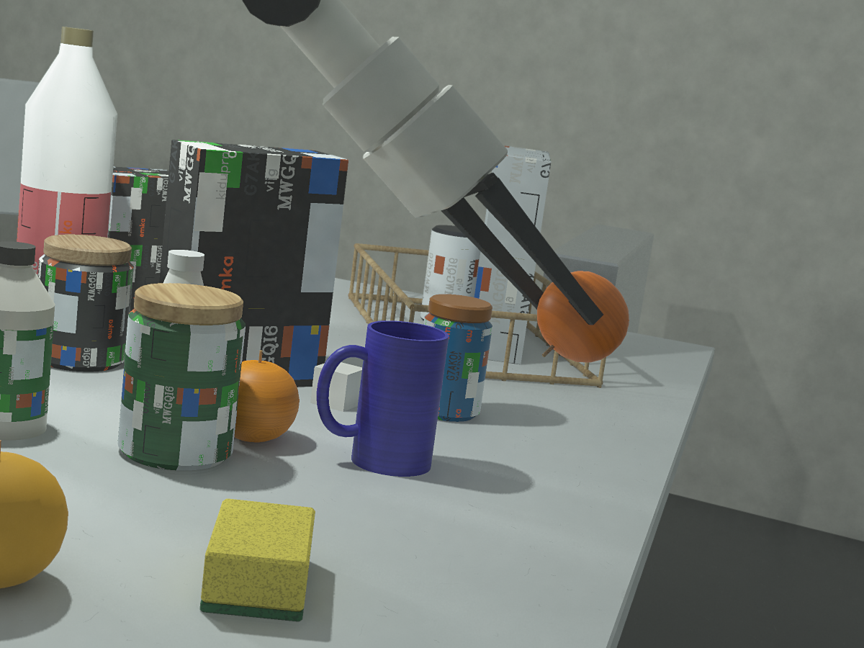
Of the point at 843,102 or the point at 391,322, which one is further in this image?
the point at 843,102

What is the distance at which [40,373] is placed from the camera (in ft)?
3.22

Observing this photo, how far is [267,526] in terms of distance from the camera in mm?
776

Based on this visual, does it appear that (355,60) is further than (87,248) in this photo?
No

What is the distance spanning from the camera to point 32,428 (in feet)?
3.23

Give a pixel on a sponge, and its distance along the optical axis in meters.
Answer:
(258, 560), 0.728 meters

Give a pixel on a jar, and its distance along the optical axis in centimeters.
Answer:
(181,376), 93.7 centimeters

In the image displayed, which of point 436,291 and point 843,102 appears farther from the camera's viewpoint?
point 843,102

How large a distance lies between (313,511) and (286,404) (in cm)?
22.6

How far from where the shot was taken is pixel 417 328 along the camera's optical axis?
3.444ft

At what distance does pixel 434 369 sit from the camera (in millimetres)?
1004

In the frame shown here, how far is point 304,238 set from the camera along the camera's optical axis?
1194 mm

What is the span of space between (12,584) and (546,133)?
8.619 ft

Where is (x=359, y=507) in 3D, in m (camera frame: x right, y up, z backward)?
(-0.054, -0.136, -0.934)

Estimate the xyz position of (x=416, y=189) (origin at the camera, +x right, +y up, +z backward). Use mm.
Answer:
(-10, 88, -824)

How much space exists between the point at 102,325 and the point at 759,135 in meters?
2.18

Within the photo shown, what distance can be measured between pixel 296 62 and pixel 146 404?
2624mm

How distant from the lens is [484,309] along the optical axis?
3.831 feet

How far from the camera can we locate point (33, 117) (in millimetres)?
1221
